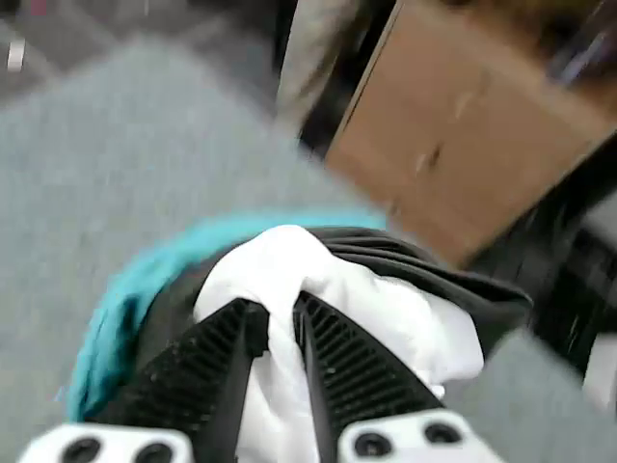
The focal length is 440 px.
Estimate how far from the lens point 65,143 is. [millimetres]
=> ~496 millimetres
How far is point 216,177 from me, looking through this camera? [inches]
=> ~19.6 inches
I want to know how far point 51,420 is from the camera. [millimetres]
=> ~325 millimetres
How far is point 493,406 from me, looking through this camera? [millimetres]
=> ~385 millimetres
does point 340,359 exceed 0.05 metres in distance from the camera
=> Yep
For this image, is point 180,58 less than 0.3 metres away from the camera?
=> Nope
